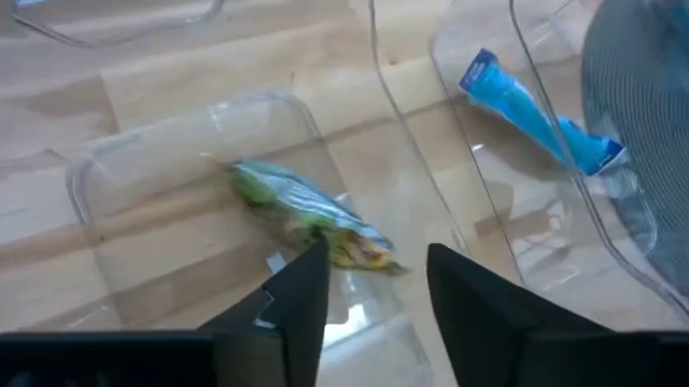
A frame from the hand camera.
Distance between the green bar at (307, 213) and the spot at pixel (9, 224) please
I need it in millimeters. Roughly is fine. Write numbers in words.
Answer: One hundred fifty-nine millimetres
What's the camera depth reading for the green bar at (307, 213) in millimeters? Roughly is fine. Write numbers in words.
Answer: Two hundred five millimetres
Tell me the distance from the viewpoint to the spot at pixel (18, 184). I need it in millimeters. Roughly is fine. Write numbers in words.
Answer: One hundred eighty-nine millimetres
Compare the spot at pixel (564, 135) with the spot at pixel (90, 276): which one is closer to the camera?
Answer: The spot at pixel (90, 276)
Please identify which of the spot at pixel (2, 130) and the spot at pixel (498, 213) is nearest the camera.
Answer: The spot at pixel (2, 130)
